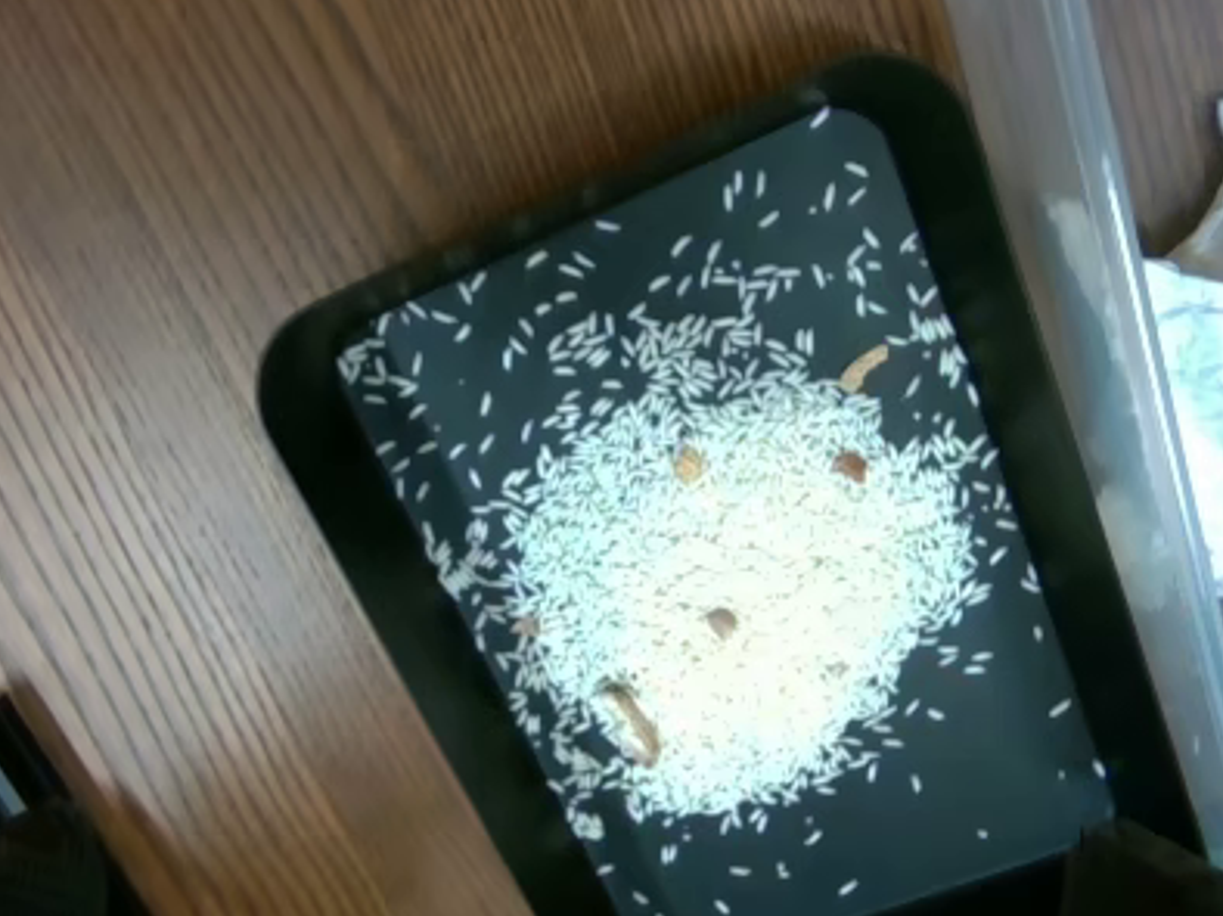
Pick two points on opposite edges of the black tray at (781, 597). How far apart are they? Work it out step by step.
Physical span ≈ 20.8 cm
Opposite edges: (448, 751), (1078, 462)
Apparent span = sqrt((1078 - 448)^2 + (751 - 462)^2) = 693 px
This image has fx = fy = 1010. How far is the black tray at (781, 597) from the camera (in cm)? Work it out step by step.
Distance = focal length * physical span / apparent span = 1010 * 20.8 / 693 = 30.3 cm
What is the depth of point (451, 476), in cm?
30.3
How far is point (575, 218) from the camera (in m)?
0.28
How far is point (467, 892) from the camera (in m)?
0.35
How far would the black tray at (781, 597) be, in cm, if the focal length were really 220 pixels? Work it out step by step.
Distance = focal length * physical span / apparent span = 220 * 20.8 / 693 = 6.6 cm
